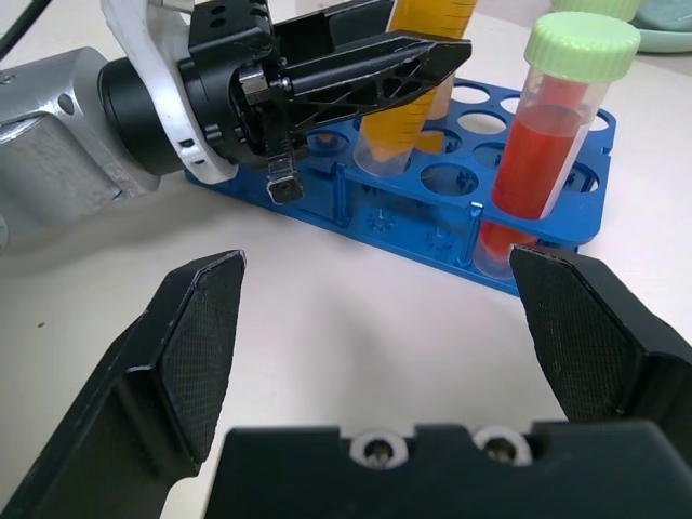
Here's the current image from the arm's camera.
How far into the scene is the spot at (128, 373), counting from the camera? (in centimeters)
Close to 5.9 centimetres.
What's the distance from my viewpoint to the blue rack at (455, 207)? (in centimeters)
It's 19.2 centimetres away.
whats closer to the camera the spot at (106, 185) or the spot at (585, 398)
The closer one is the spot at (585, 398).
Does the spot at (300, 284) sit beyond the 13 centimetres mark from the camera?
yes
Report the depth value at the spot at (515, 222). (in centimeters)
The spot at (515, 222) sits about 18.3 centimetres away.
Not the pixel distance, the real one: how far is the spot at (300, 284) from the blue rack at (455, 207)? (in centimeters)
That's roughly 8.4 centimetres.
